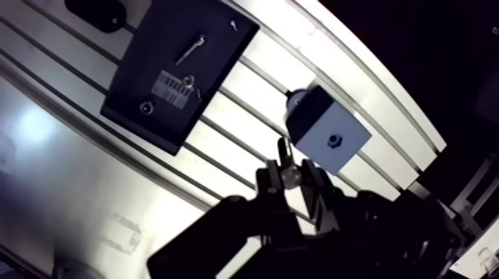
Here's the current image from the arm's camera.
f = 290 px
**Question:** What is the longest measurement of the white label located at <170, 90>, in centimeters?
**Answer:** Around 5.0 centimeters.

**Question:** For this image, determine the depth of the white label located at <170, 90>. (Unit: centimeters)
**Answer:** Around 37.2 centimeters.

